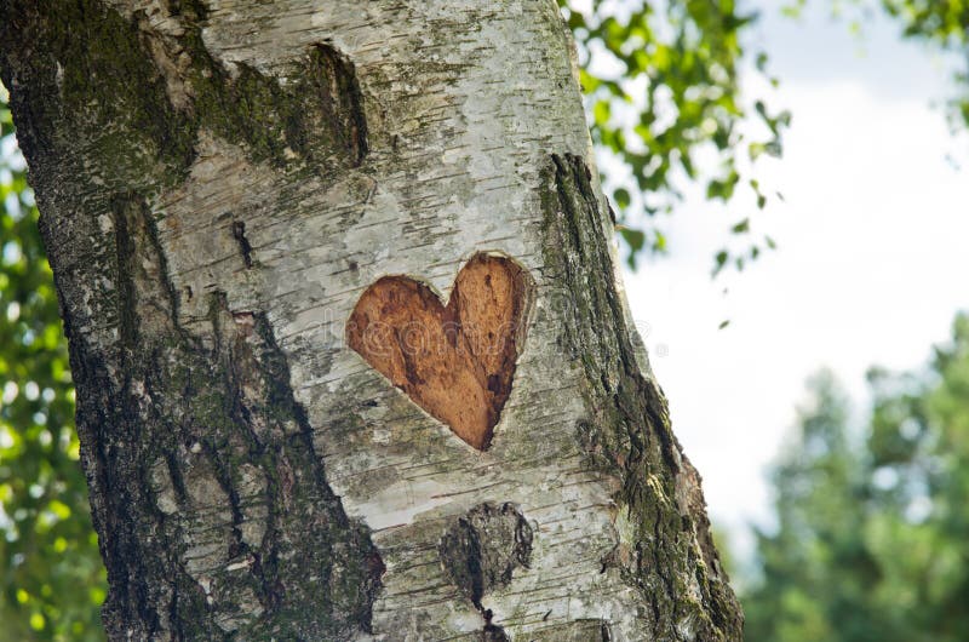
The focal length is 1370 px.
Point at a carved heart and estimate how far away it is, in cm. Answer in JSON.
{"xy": [448, 340], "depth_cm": 97.5}
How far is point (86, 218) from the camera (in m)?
0.993
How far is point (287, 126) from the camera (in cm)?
96.3
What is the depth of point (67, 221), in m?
1.004
